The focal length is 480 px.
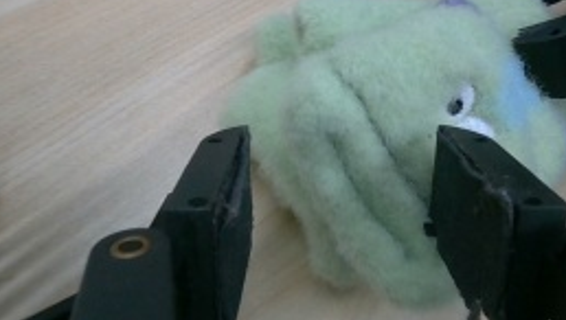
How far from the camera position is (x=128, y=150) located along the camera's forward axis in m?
0.136

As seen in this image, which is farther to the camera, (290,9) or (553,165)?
(290,9)

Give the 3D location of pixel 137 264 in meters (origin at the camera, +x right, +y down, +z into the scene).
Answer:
(-0.018, 0.013, 0.062)

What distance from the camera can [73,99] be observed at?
13.9 centimetres

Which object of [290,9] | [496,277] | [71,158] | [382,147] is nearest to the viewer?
[496,277]

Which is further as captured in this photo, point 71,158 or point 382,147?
point 71,158

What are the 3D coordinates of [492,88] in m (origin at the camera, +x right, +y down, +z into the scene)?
(0.055, -0.019, 0.120)

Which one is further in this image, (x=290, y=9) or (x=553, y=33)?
(x=290, y=9)

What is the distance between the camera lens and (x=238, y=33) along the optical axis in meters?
0.165

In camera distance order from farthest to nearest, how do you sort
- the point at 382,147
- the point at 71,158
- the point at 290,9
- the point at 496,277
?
the point at 290,9
the point at 71,158
the point at 382,147
the point at 496,277

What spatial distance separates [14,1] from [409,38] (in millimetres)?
123

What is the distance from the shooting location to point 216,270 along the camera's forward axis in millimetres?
71

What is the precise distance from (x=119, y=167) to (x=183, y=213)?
0.232 feet

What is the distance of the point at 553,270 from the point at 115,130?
0.114m

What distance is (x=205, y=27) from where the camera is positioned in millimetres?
163

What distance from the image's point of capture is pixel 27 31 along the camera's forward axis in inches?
5.75

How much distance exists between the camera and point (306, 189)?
11.8 centimetres

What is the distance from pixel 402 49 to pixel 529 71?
0.053 m

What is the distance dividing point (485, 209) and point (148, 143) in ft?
0.317

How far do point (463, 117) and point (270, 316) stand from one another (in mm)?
71

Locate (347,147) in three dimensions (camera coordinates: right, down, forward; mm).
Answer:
(15, -3, 112)

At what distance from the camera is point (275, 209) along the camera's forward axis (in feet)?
0.452

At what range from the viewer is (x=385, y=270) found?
0.110m
